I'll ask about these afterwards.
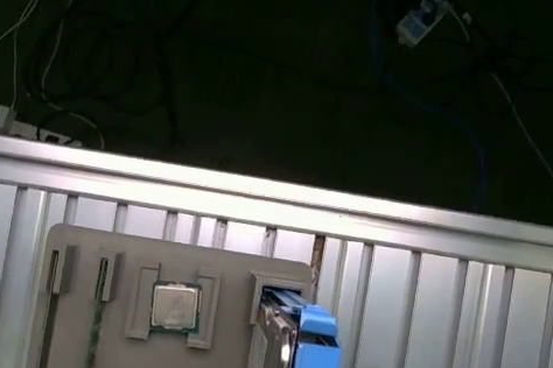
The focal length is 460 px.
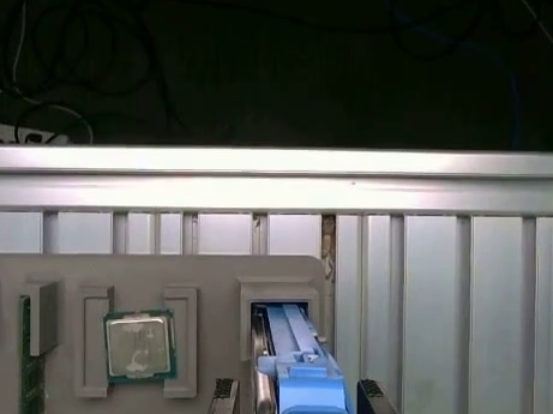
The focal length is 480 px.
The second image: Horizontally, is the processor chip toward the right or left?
left
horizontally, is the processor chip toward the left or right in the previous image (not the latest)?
left
